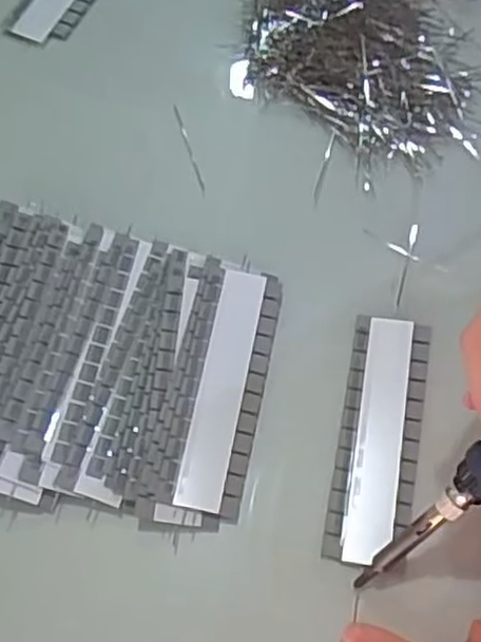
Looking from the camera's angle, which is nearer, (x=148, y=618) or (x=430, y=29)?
(x=148, y=618)

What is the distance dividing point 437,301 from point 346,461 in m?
0.10

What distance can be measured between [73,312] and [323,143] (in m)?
0.17

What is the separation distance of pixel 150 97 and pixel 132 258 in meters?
0.12

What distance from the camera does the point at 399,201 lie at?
426 millimetres

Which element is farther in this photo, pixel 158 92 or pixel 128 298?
pixel 158 92

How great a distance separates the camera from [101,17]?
48.1 centimetres

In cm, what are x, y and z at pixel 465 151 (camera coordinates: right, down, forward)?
(13.0, -9.7, 44.2)

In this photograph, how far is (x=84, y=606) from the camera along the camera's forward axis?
394mm

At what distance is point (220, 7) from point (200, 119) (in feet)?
0.28

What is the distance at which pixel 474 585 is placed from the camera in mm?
329

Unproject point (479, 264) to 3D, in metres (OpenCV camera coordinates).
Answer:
(0.128, -0.030, 0.406)

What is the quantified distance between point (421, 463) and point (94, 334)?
0.17 metres

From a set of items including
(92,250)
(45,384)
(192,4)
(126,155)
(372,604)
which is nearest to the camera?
(372,604)

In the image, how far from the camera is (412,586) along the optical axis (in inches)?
12.91

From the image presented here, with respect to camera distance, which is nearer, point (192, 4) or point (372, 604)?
point (372, 604)

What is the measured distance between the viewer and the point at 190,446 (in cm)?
34.8

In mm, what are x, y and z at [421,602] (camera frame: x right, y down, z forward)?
(82, 127, 326)

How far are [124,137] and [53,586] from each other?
257mm

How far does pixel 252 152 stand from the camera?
1.469ft

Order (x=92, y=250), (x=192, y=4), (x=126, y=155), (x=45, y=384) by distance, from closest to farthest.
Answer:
(x=45, y=384)
(x=92, y=250)
(x=126, y=155)
(x=192, y=4)

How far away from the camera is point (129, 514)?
34.0cm

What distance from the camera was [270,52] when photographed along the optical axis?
0.47m
